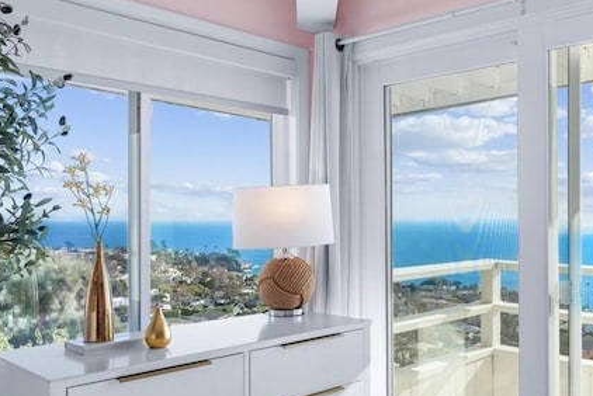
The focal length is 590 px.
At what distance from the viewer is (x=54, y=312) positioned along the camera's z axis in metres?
2.38

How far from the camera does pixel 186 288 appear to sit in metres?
2.77

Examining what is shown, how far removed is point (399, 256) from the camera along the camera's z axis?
2.86 metres

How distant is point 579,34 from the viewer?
7.10ft

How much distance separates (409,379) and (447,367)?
236mm

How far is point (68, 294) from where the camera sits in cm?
242

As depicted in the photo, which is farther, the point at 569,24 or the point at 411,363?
the point at 411,363

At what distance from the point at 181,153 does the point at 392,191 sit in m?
1.02

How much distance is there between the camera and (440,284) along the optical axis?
269cm

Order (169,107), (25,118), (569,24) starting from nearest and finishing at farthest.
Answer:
(25,118) → (569,24) → (169,107)

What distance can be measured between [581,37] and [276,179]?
5.25 ft

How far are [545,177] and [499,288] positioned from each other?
1.74ft

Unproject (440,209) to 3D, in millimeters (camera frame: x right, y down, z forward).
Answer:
(675, 56, 2690)

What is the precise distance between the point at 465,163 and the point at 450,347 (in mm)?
854

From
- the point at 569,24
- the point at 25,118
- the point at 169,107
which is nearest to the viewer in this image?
the point at 25,118

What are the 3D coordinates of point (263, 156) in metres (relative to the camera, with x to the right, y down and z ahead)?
(-0.17, -0.21, 3.08)

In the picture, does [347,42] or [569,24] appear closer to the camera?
[569,24]

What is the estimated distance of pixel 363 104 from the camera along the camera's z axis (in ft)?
9.81

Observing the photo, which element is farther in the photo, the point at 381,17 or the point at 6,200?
the point at 381,17

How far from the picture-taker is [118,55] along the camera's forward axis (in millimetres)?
2495

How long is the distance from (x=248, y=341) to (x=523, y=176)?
1.27 m

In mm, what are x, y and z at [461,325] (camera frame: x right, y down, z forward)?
(756, 583, 2603)

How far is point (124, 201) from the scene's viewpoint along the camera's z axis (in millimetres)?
2568
